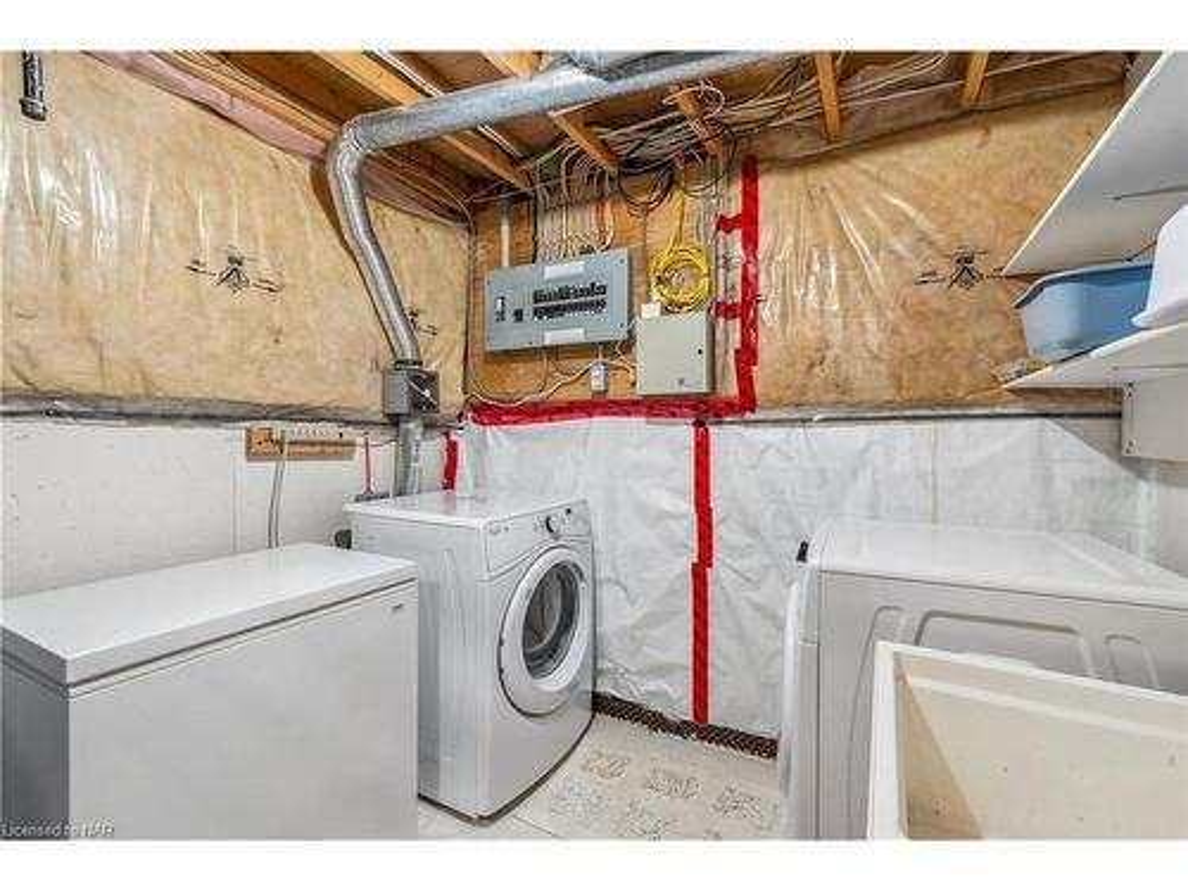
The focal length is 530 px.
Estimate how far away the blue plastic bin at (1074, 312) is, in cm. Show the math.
Opposite edges: (1015, 308), (1151, 273)
True size ≈ 28.5 cm
Apparent size = √((1151 − 1015)² + (308 − 273)²) = 140 px
Depth = focal length × true size / apparent size = 530 × 28.5 / 140 = 107.9 cm
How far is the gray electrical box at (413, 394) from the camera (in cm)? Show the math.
Opposite edges: (380, 391), (440, 391)
True size ≈ 24.6 cm
Apparent size = 440 − 380 = 60 px
Depth = focal length × true size / apparent size = 530 × 24.6 / 60 = 217.3 cm
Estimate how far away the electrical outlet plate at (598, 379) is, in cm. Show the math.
Opposite edges: (598, 359), (599, 395)
True size ≈ 15.8 cm
Apparent size = √((599 − 598)² + (395 − 359)²) = 36 px
Depth = focal length × true size / apparent size = 530 × 15.8 / 36 = 232.6 cm
